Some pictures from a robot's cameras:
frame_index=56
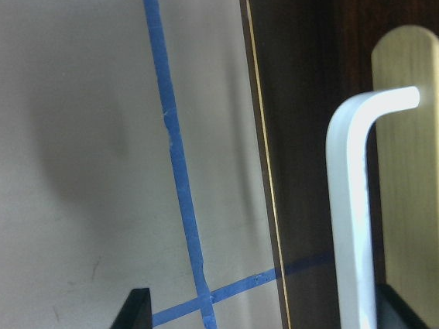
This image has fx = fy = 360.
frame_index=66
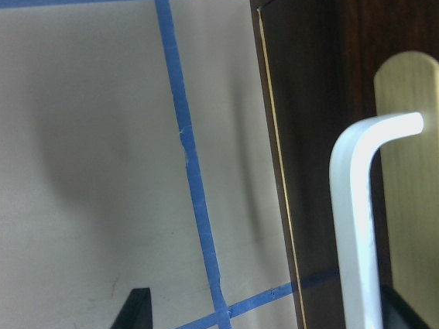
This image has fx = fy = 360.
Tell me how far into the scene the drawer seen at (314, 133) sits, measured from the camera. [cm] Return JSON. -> {"value_cm": 21.9}
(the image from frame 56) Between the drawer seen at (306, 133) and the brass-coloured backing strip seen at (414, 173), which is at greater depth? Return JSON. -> {"value": "drawer"}
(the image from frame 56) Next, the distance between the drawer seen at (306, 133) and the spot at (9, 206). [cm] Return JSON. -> {"value_cm": 18.7}
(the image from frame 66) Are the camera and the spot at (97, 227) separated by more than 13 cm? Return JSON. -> {"value": true}
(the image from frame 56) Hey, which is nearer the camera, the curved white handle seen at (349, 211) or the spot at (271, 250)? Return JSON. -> {"value": "curved white handle seen at (349, 211)"}
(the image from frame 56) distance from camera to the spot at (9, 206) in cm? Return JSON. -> {"value_cm": 22.5}
